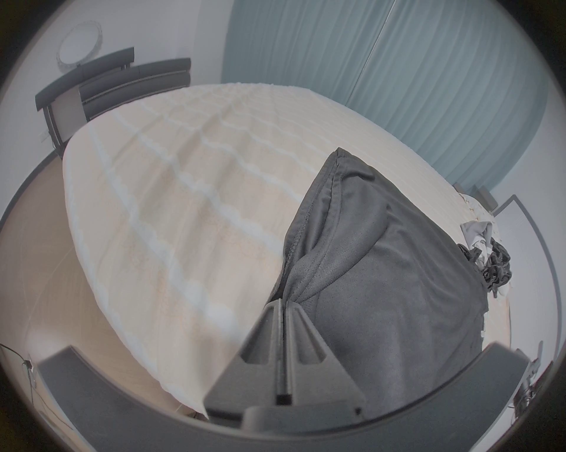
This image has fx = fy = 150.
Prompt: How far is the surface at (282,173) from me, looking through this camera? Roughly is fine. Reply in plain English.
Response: It's 21 centimetres away.

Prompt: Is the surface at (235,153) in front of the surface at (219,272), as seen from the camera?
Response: no

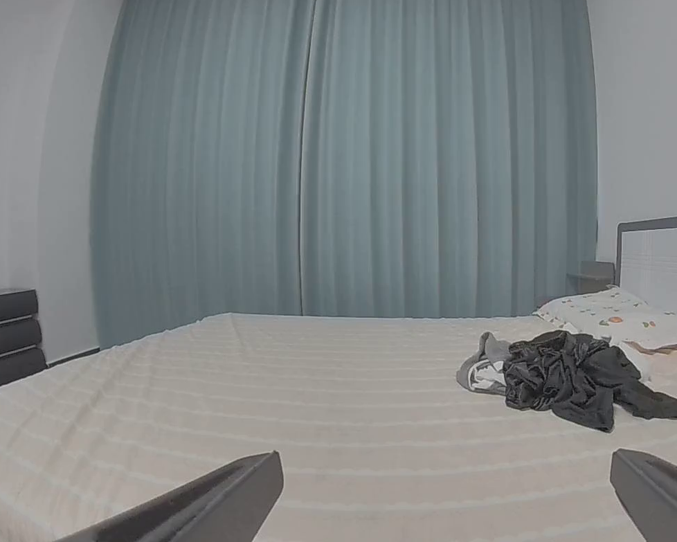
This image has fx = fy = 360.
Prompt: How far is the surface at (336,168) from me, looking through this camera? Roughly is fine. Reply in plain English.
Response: It's 202 centimetres away.

